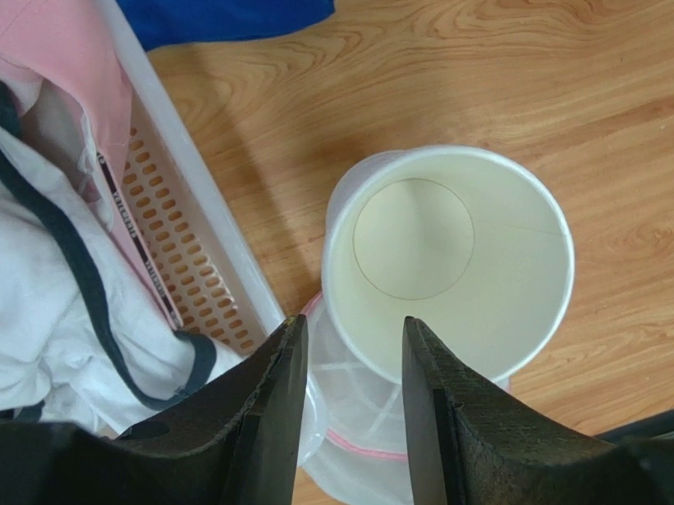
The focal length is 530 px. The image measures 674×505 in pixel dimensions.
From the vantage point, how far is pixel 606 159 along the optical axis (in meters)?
0.419

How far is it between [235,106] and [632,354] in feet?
1.291

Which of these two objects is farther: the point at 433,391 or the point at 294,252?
the point at 294,252

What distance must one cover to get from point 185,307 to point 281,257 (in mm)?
84

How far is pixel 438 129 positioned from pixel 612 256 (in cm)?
18.3

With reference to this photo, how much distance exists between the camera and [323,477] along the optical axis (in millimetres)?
419

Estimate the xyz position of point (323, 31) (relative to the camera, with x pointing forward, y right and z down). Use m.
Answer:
(0.390, -0.010, -0.160)

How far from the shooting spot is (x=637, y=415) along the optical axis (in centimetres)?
46.9

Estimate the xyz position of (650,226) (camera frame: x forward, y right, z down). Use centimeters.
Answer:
(43.3, 26.2, -2.2)

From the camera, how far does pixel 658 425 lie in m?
0.475

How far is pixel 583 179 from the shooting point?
1.384 feet

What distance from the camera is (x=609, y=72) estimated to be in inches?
15.98

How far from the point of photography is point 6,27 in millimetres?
241

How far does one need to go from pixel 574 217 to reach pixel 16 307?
1.335 ft

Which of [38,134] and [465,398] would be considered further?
[38,134]

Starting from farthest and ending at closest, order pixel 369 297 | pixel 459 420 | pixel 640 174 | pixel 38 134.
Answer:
pixel 640 174 > pixel 38 134 > pixel 369 297 > pixel 459 420

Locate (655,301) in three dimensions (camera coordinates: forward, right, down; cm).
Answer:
(44.7, 27.5, 4.2)

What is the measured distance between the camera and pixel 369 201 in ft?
0.901

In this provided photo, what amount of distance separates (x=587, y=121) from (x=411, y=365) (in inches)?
14.72

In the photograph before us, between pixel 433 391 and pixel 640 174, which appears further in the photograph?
pixel 640 174

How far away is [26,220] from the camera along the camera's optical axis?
1.128ft

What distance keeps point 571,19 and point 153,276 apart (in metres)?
0.351

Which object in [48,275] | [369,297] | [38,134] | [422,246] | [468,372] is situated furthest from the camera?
[38,134]
